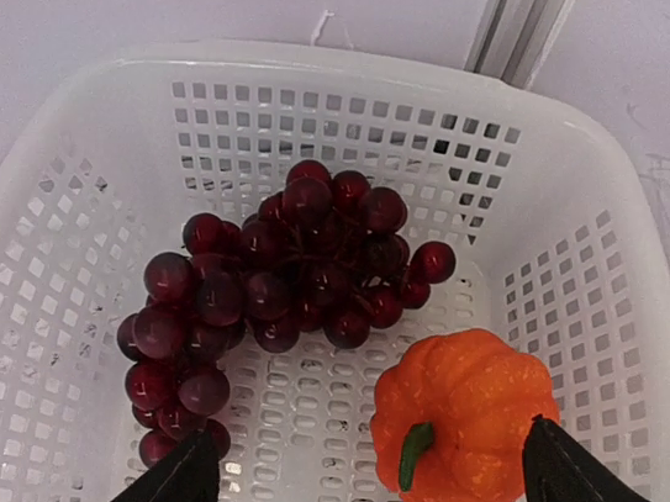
The axial distance from the jaws to the white lattice basket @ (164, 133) is 13 centimetres.
In the gripper's frame, the white lattice basket sits relative to its pointing line, up or down, at 5 centimetres up.
Along the gripper's pointing direction, the small orange pumpkin lies ahead of the fingertips by 3 centimetres.
The white lattice basket is positioned to the gripper's left.
